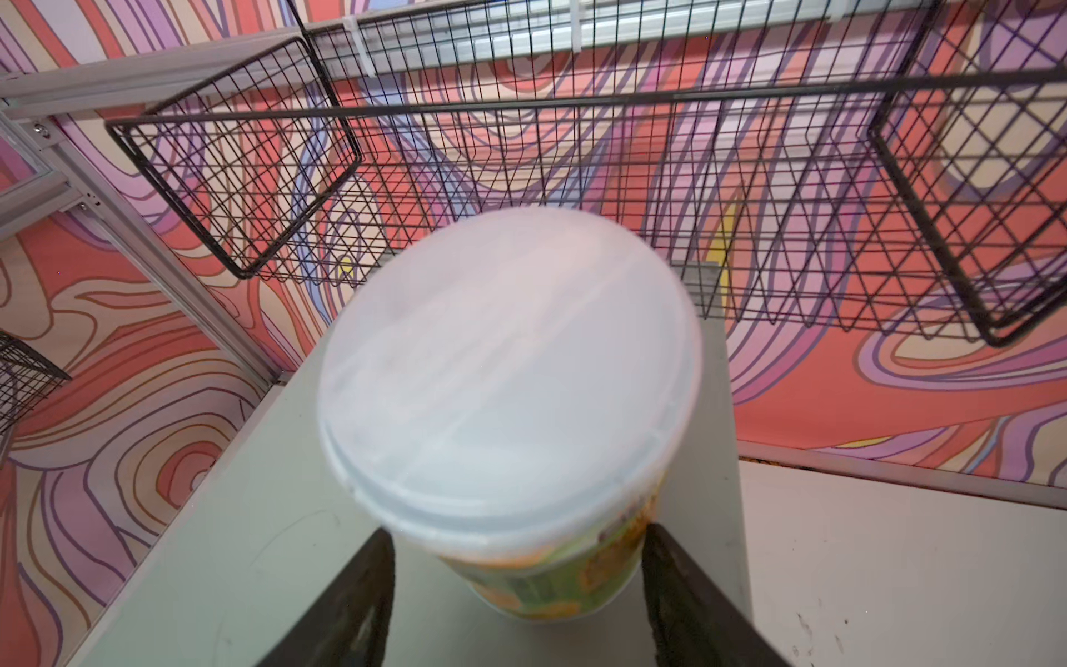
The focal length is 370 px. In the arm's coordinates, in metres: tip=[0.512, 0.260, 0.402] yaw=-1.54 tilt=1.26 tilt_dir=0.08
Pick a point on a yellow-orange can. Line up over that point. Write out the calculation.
Yellow-orange can: pixel (507, 376)
Going straight down, the gripper lands at: (507, 545)
Gap right in the picture ≈ 0.008 m
Gap up in the picture ≈ 0.012 m
Picture right, in the arm's axes = (cos(yaw), sin(yaw)) = (cos(-1.54), sin(-1.54)) = (0.031, -1.000)
Picture up, in the arm's axes = (-sin(yaw), cos(yaw)) = (1.000, 0.031)
Move = gap right × picture right + gap up × picture up = 0.008 × (0.031, -1.000) + 0.012 × (1.000, 0.031) = (0.012, -0.008) m
Goal = tip + move = (0.512, 0.260) + (0.012, -0.008) = (0.524, 0.252) m
Length of the move = √(0.012² + (-0.008)²) = 0.014 m
Lined up already (within 0.02 m)? 0.014 < 0.02, so yes
